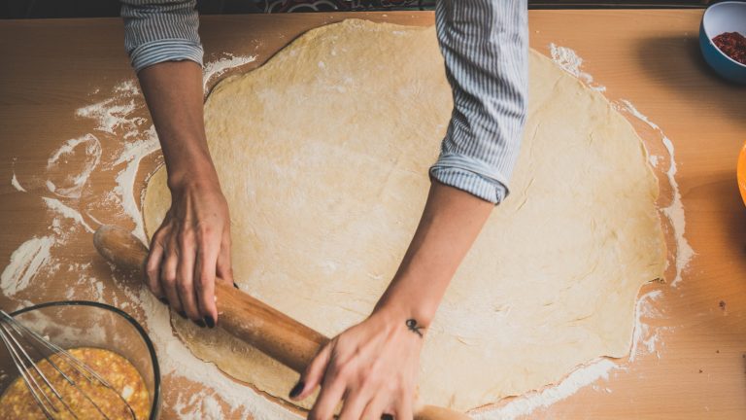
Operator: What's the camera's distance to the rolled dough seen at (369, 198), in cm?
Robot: 60.3 cm.
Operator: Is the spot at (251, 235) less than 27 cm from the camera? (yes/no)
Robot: No.
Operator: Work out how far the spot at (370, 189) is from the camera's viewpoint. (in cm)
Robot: 60.8 cm.
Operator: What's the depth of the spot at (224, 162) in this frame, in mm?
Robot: 628 mm.
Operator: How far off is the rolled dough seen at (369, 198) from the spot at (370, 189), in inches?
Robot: 0.5 in.
